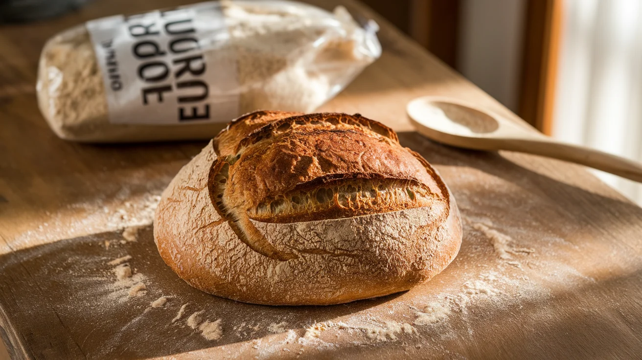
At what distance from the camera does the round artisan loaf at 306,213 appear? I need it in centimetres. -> I'd estimate 75 cm.
